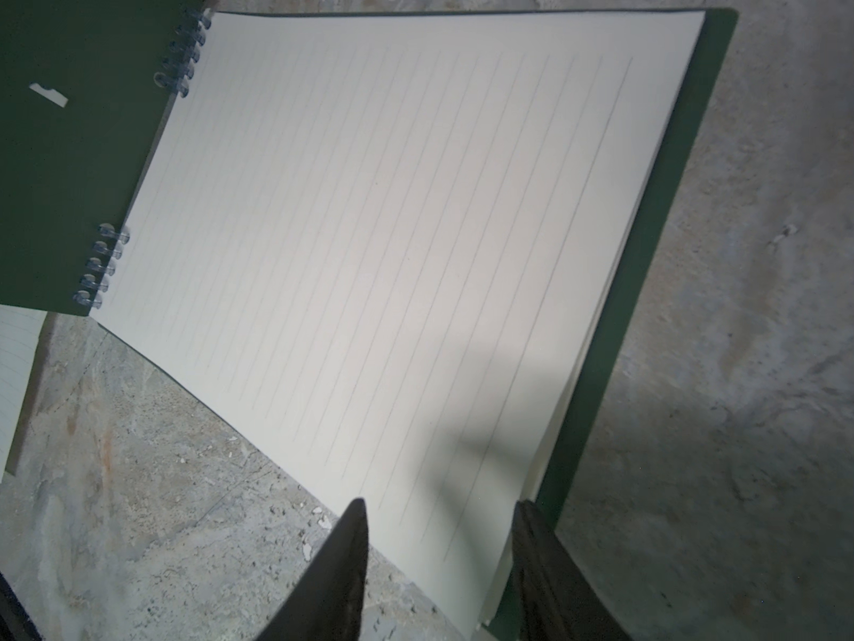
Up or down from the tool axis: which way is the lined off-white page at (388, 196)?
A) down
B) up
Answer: B
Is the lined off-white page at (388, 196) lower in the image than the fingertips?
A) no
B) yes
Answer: A
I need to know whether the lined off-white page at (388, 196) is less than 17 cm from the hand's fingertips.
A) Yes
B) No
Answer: A
